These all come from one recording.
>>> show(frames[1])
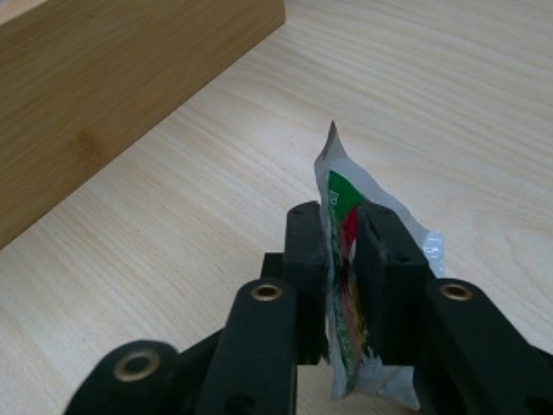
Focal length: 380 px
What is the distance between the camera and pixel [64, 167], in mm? 177 millimetres.
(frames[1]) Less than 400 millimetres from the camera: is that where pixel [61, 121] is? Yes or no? Yes.
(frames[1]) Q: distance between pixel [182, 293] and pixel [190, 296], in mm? 4 millimetres.
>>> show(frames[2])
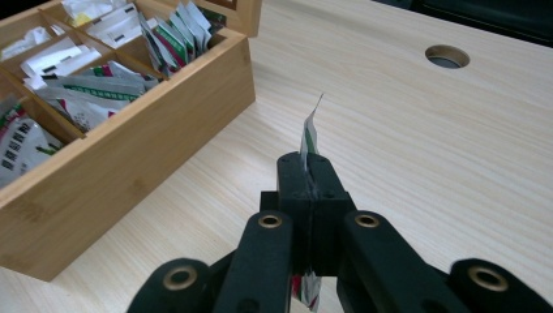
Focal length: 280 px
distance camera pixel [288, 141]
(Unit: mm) 268 millimetres.
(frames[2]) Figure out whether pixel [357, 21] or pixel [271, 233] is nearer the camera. Pixel [271, 233].
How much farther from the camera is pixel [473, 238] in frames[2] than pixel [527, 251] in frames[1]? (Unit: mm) 62 millimetres.
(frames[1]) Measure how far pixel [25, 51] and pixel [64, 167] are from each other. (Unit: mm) 52 millimetres.
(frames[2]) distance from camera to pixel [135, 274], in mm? 198 millimetres.
